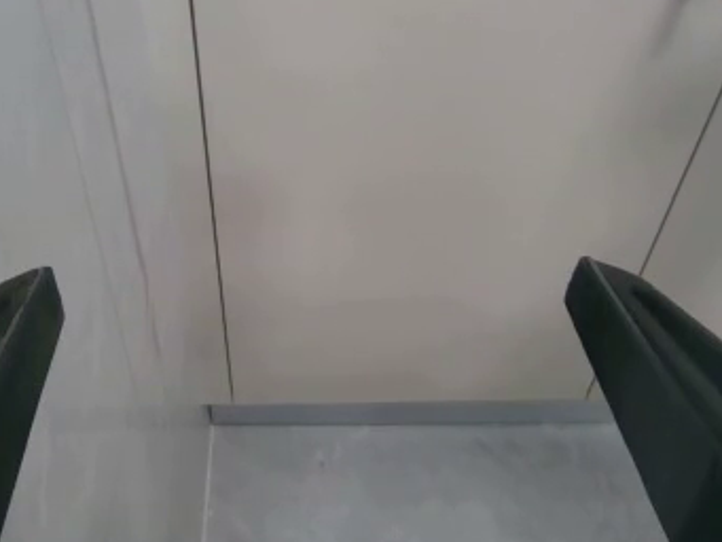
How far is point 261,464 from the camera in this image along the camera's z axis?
0.811 metres

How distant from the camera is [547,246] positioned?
2.159 ft

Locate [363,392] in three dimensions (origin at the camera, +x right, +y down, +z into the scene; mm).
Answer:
(1, 137, 771)

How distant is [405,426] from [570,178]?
390mm

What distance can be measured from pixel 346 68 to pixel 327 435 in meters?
0.486

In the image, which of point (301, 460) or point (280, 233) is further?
point (301, 460)

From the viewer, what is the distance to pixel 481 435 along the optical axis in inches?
34.38

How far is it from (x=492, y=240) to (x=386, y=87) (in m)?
0.185

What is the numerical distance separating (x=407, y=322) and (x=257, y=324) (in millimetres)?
151

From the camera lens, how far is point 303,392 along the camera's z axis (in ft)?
2.495

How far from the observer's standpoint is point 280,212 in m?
0.593

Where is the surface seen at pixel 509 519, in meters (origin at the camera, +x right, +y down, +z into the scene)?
(0.168, 0.287, 0.804)

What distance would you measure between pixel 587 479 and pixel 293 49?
623 mm

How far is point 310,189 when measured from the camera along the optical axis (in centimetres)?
58.1

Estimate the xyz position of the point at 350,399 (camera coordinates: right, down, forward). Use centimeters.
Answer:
(-1.4, 14.5, 77.8)

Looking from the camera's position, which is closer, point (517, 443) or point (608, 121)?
point (608, 121)

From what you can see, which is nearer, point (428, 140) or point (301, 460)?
point (428, 140)

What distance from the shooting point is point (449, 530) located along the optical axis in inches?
30.97

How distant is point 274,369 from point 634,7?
454 mm

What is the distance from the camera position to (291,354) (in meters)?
0.718

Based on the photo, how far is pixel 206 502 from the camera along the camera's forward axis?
30.17 inches
